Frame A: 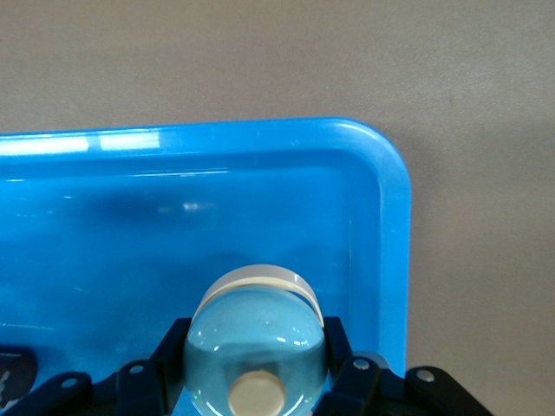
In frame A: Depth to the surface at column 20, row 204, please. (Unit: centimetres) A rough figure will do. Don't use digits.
twenty centimetres
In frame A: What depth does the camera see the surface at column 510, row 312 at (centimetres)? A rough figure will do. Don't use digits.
nineteen centimetres
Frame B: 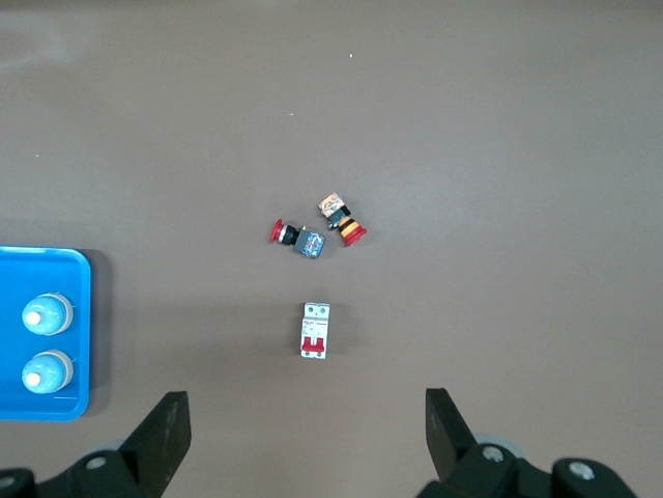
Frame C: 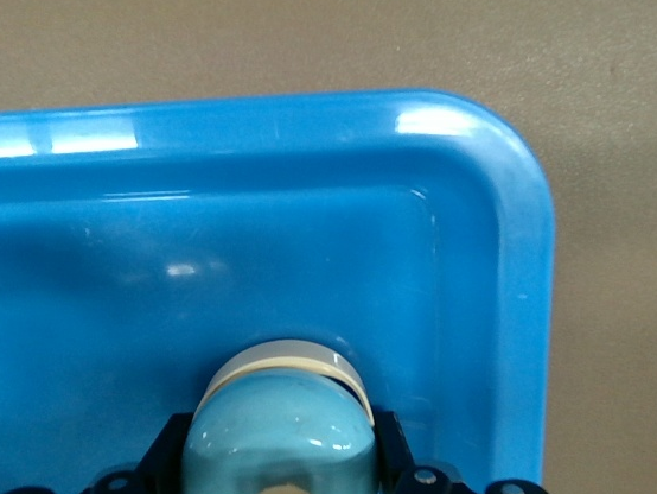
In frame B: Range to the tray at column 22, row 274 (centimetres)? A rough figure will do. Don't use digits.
sixty-two centimetres
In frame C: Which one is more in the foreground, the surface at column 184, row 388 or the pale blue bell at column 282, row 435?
the pale blue bell at column 282, row 435
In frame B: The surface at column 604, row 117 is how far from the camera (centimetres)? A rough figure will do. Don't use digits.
sixty-one centimetres
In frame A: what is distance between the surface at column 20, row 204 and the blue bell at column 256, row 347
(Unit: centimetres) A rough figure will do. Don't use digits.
seventeen centimetres
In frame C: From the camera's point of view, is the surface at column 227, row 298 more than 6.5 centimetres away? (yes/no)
yes
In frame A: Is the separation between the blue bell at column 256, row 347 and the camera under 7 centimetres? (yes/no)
no
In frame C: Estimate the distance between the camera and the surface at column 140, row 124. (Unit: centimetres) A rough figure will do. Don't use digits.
eleven centimetres
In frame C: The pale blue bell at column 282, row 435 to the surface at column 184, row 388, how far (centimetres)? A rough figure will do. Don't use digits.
six centimetres
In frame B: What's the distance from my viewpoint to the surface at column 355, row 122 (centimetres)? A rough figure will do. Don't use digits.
sixty-one centimetres
